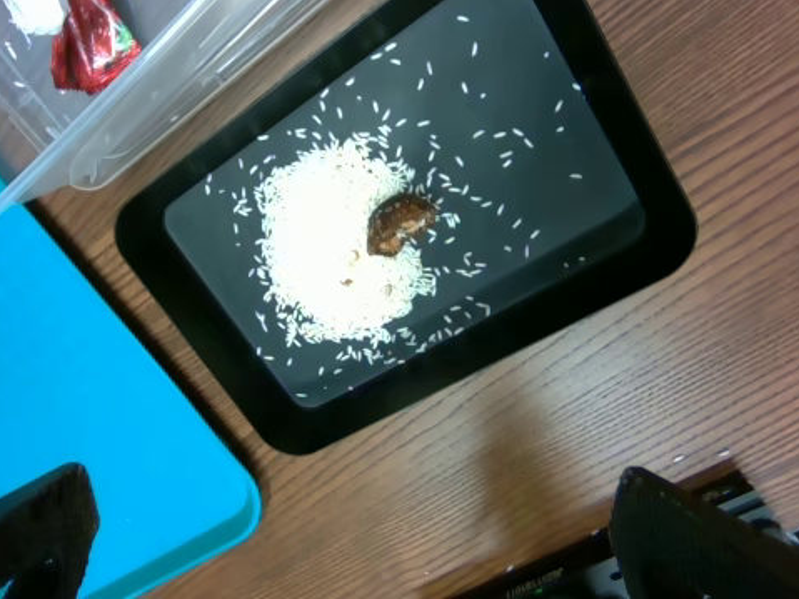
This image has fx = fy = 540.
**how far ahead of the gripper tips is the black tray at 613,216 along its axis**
It's 22.2 centimeters.

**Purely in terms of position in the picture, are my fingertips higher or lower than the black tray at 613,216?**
In the picture, the fingertips appear lower than the black tray at 613,216.

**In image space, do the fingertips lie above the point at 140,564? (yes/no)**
Yes.

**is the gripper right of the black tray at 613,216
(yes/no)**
No

